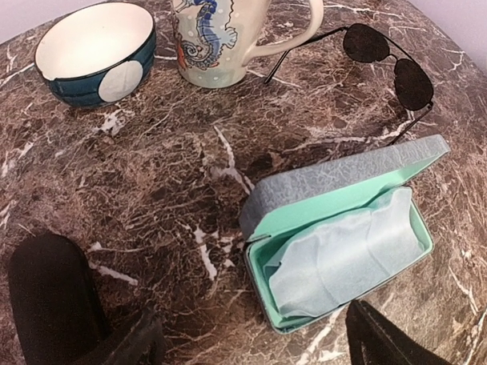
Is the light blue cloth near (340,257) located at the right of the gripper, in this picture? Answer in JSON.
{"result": true}

